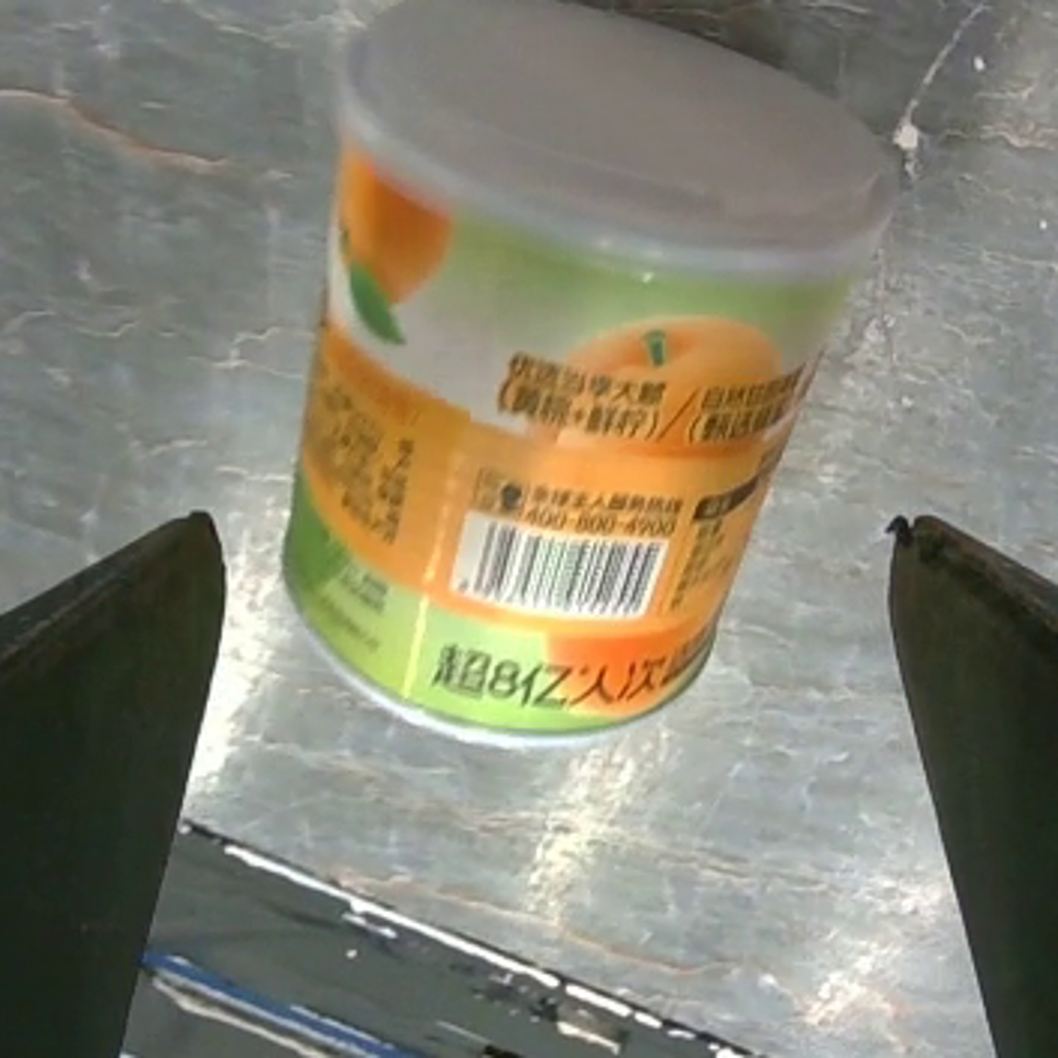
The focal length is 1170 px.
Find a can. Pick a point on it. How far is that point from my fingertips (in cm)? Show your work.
Where the fingertips would meet: pixel (551, 558), depth ~ 14.9 cm
Can: pixel (603, 241), depth ~ 12.7 cm
Forward = object depth - fingertip depth = 12.7 - 14.9 = -2.2 cm
Right of the fingertips ~ 0.6 cm
Down from the fingertips ~ -3.7 cm
Total distance = sqrt(forward**2 + right**2 + down**2) = sqrt((-2.2)**2 + 0.6**2 + (-3.7)**2) = 4.3 cm
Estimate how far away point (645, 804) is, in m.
0.276
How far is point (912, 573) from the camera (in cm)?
14.2
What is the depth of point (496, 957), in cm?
31.5
